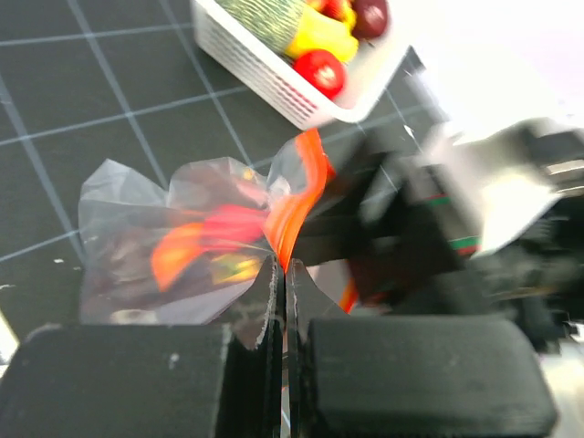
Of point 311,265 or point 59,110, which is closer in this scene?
point 311,265

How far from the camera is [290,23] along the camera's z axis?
402 mm

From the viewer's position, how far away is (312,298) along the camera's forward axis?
0.306 ft

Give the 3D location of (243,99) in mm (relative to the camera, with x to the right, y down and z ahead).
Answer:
(-67, -164, 481)

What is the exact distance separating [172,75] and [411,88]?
1.415 ft

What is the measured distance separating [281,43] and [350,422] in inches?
17.77

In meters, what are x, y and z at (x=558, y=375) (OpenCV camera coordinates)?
(0.444, 0.258, 0.591)

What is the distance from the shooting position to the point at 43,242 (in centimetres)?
33.1

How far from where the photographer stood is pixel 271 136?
0.483 metres

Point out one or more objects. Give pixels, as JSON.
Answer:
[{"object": "zipper", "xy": [292, 218]}]

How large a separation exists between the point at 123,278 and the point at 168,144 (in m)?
0.164

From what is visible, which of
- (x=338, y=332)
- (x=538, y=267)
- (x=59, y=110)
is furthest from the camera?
(x=59, y=110)

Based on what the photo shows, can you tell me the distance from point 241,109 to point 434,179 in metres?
0.359

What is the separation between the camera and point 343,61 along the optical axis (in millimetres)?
521

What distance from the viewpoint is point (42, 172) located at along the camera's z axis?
0.348 m

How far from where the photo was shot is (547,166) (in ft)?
0.400

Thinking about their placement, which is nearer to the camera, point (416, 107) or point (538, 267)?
point (538, 267)

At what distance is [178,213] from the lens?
14.27 inches
